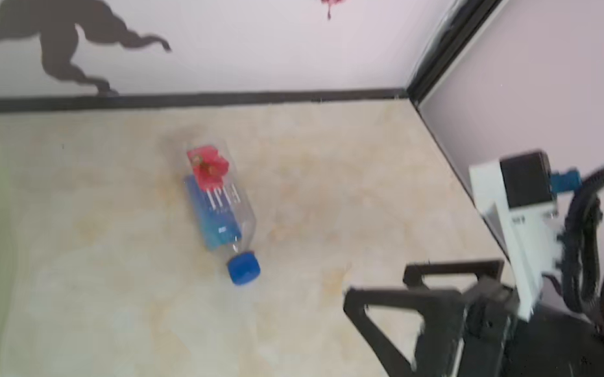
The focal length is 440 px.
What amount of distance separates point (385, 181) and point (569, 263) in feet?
1.412

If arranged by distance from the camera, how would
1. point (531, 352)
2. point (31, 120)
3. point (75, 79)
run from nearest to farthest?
point (531, 352)
point (31, 120)
point (75, 79)

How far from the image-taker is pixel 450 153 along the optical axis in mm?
824

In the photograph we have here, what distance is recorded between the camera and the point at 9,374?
1.242ft

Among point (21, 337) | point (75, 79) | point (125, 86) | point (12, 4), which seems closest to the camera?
point (21, 337)

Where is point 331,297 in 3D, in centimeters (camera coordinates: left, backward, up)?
(-3.9, -52.1, -11.8)

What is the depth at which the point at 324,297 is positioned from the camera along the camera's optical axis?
0.517m

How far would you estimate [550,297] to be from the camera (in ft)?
0.870

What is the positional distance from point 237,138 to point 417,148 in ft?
1.056

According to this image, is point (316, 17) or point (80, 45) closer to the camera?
point (80, 45)

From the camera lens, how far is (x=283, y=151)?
0.613 metres

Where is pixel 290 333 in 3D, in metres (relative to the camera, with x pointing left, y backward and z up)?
(0.008, -0.479, -0.144)

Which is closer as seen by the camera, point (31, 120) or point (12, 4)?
point (12, 4)

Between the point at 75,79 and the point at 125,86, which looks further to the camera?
the point at 125,86

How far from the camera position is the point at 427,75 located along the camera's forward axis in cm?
82.2

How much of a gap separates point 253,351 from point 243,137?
26.5cm

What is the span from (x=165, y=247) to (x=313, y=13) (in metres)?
0.366

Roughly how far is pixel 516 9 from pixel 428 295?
615 millimetres

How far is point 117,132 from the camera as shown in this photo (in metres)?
0.531

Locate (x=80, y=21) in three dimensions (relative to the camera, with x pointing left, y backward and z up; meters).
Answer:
(0.239, -0.497, 0.174)

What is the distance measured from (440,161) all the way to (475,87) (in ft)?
0.480

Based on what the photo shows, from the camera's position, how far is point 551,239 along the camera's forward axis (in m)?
0.243

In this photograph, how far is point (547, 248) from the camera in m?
0.243
